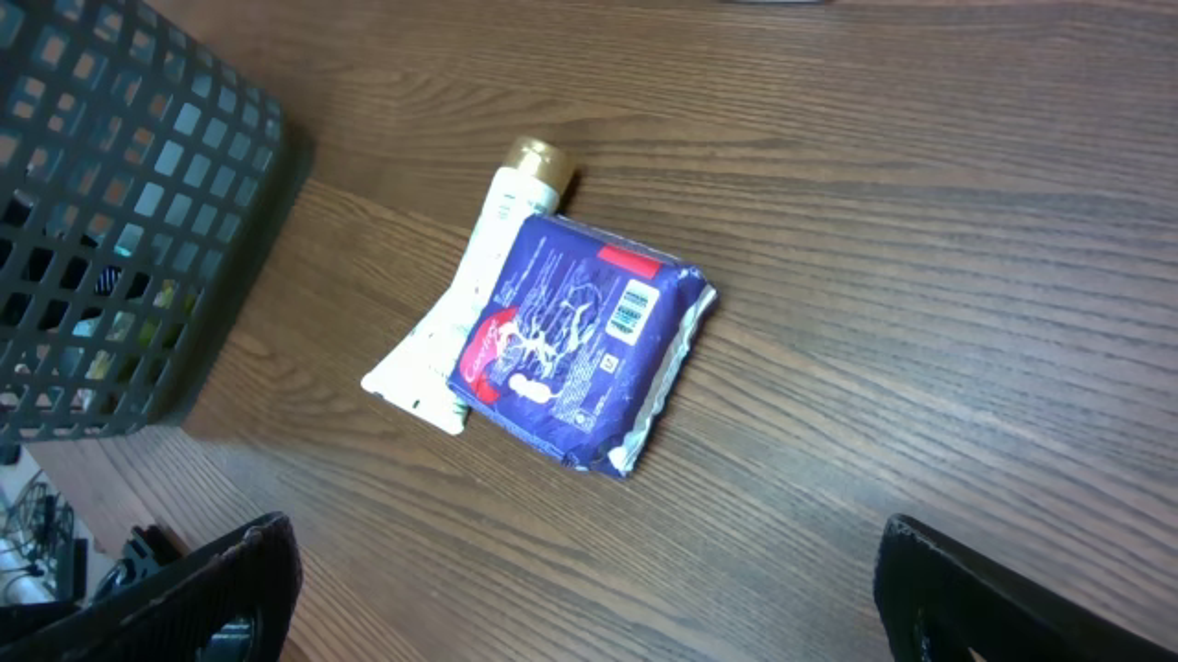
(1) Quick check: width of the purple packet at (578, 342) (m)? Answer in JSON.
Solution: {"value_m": 0.120}
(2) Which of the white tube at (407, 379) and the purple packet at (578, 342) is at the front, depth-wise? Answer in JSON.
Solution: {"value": "purple packet"}
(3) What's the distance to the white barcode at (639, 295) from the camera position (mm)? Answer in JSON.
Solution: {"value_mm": 326}
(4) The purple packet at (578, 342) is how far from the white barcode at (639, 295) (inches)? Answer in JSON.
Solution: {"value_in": 1.7}
